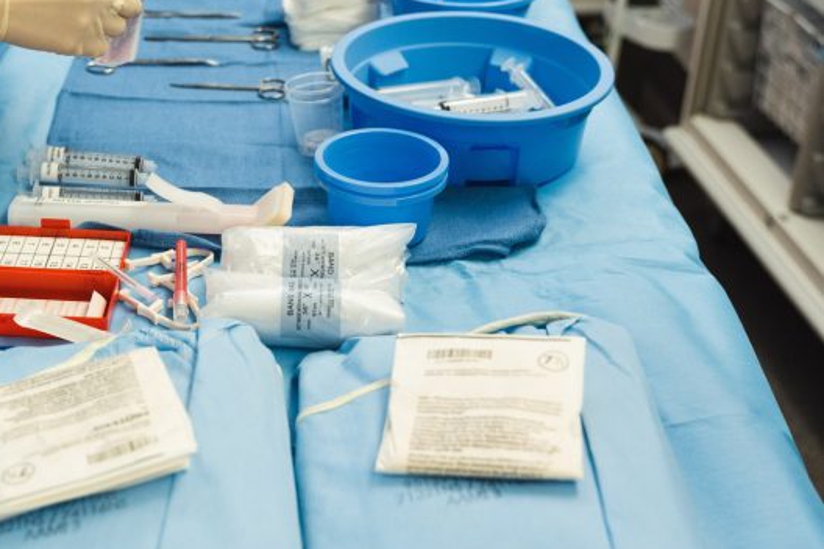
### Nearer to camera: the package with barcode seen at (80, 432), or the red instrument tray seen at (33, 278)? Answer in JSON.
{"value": "package with barcode"}

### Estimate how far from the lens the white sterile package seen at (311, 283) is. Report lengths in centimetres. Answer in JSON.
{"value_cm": 141.5}

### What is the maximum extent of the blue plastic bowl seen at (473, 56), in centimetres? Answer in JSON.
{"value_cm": 25.9}

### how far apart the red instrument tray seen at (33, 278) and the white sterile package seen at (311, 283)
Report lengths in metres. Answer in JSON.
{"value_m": 0.229}

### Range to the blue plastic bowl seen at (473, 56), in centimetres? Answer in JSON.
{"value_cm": 181.2}

